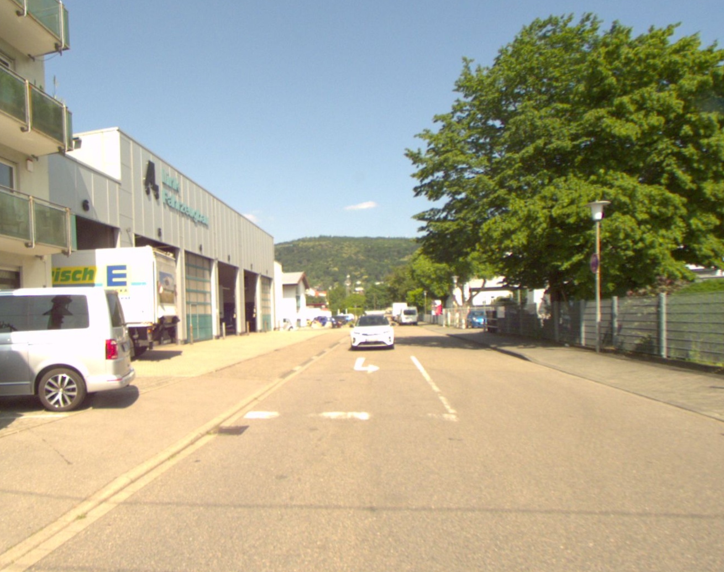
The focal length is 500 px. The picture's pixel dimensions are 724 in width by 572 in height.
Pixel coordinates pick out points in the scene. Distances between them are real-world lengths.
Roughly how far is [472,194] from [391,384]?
11.5 m

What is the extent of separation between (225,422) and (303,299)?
55267mm

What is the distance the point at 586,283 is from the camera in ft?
62.0

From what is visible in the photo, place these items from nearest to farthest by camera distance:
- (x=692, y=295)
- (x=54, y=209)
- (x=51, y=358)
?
(x=51, y=358), (x=54, y=209), (x=692, y=295)

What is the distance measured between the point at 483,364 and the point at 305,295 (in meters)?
49.8

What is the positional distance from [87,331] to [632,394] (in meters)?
10.1

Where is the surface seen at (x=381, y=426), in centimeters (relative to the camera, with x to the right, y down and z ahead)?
(21, 210, 770)

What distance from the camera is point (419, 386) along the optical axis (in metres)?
11.8

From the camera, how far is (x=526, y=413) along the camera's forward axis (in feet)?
29.8

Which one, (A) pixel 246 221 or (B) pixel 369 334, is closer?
(B) pixel 369 334

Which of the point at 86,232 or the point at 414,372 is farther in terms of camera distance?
the point at 86,232

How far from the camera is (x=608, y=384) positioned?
489 inches

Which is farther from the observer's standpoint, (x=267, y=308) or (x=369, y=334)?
(x=267, y=308)

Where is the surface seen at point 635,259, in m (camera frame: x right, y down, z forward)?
(8.05, -0.72, 18.76)

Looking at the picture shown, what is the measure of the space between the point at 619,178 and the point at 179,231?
55.6ft

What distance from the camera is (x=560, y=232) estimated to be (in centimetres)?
2058

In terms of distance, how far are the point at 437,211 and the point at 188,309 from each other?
41.1ft

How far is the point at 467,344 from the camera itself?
90.2 ft

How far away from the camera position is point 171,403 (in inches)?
343

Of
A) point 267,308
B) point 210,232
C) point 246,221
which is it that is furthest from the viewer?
point 267,308

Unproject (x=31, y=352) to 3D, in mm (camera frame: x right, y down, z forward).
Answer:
(-4869, 949, 6435)

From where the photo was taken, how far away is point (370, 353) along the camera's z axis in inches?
862

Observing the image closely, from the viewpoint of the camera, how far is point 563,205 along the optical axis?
18.6 m
